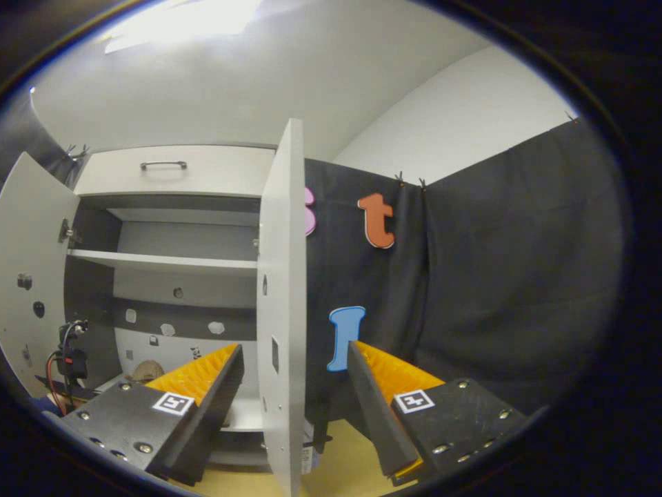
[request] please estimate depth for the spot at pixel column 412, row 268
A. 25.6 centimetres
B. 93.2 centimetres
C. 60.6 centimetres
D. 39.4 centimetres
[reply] B
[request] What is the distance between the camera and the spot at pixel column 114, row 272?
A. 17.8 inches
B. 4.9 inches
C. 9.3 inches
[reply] A
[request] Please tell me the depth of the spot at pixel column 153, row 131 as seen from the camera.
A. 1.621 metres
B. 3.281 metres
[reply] A
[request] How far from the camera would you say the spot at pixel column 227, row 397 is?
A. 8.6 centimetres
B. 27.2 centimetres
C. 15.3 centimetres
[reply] A
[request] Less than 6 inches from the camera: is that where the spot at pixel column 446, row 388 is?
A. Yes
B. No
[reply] A
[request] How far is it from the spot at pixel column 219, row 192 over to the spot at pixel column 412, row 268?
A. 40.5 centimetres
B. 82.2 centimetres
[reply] B
